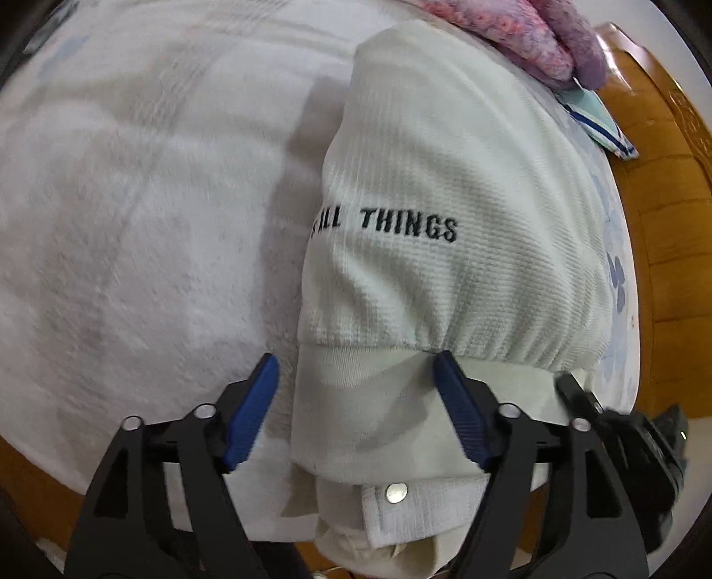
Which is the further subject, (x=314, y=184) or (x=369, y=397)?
(x=314, y=184)

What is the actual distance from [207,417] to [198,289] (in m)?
0.073

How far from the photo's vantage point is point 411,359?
11.5 cm

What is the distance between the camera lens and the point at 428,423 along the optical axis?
0.365 ft

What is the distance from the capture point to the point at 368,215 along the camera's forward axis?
104mm

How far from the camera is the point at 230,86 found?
0.469 feet

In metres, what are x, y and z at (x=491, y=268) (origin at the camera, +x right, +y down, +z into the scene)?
(0.057, -0.008, 0.105)

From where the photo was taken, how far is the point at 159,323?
0.108 m

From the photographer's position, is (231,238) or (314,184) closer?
(231,238)

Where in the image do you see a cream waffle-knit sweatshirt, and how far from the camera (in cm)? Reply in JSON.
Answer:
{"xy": [445, 177], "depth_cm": 10.2}

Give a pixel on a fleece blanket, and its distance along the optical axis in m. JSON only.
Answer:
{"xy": [133, 200], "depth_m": 0.110}

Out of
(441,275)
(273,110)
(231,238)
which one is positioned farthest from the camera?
(273,110)

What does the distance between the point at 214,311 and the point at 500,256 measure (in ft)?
0.444

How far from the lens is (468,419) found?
0.254 feet

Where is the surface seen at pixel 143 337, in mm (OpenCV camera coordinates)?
(-106, 25, 103)

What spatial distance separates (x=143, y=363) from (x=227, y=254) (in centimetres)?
7.3

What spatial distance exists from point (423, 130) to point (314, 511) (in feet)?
0.702

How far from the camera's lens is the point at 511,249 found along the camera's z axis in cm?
10.4

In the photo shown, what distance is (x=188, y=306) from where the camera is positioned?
116 millimetres
